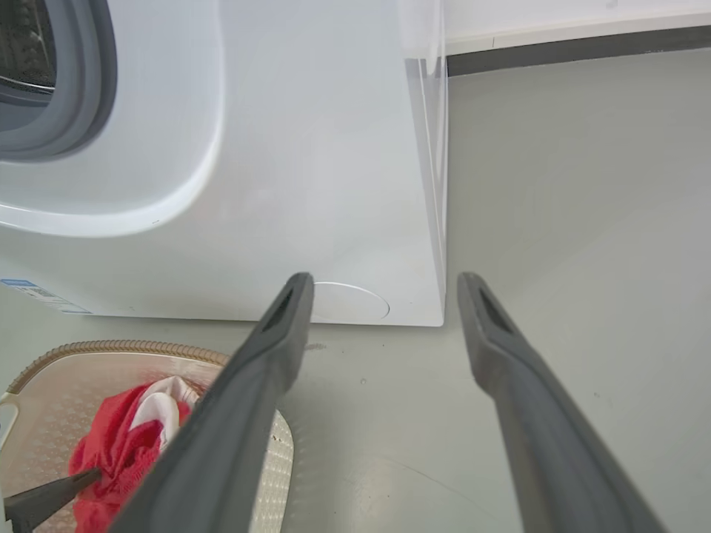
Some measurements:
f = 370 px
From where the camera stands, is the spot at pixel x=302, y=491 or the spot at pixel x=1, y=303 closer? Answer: The spot at pixel x=302, y=491
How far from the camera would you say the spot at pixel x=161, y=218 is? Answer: 0.319 m
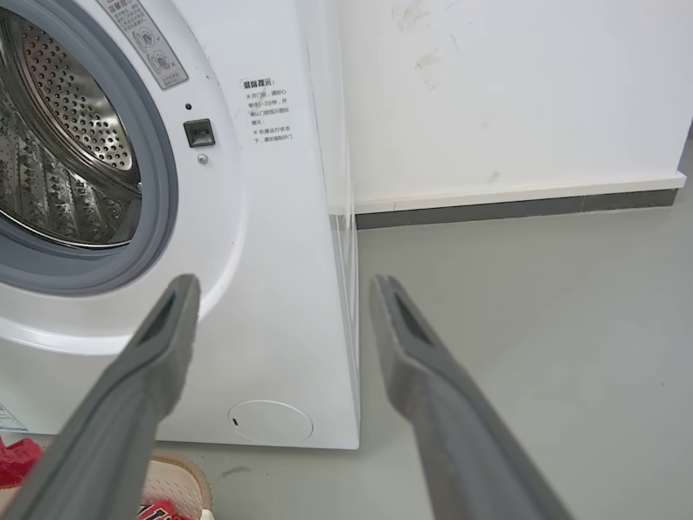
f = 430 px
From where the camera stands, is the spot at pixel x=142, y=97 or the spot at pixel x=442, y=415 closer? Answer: The spot at pixel x=442, y=415
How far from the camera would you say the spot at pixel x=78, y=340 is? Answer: 0.493 m
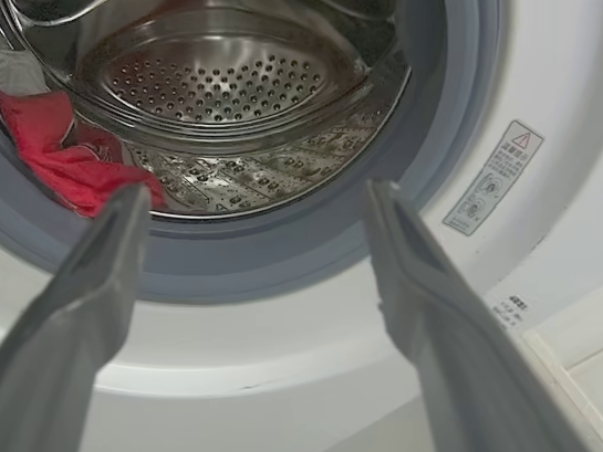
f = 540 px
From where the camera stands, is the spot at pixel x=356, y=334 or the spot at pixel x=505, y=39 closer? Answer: The spot at pixel x=505, y=39
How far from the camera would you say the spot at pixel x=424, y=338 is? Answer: 0.078 m
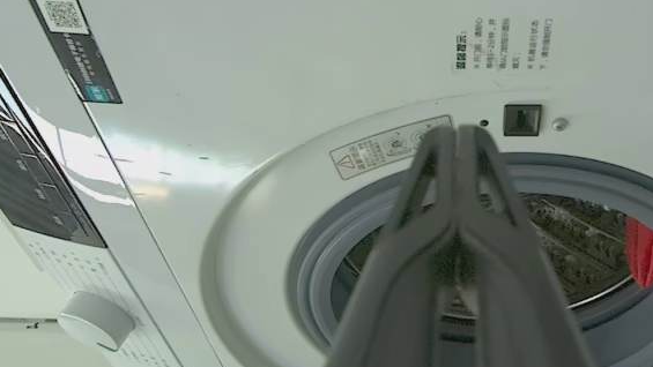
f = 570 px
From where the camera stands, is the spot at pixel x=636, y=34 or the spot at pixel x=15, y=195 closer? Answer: The spot at pixel x=636, y=34
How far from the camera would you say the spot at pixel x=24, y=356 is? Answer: 1.563 m
